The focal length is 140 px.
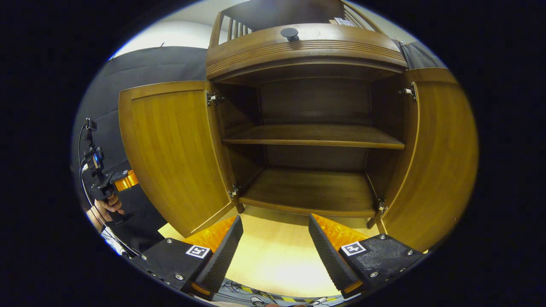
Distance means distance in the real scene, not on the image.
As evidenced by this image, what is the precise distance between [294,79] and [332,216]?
634 mm

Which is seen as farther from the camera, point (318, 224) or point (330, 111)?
point (330, 111)

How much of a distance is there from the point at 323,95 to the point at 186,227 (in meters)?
0.743

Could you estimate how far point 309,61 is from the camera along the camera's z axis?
221 millimetres

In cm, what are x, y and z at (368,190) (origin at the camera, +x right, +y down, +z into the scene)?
(38.6, 15.7, 44.3)

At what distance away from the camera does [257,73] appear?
1.026 ft

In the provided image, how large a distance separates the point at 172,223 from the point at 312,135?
0.476 meters

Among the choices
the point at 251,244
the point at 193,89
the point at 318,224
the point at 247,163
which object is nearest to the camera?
the point at 318,224

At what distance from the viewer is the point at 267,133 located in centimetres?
42.1

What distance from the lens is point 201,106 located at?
31.9 cm

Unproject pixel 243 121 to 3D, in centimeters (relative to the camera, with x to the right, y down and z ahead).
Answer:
(-11.8, -15.6, 50.8)

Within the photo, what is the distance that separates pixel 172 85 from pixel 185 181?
28.5 cm

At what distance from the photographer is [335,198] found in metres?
0.455

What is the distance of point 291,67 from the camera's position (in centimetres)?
26.5

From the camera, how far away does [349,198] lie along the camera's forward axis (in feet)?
1.422

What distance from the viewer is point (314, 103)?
0.534 m

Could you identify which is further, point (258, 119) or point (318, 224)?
point (258, 119)
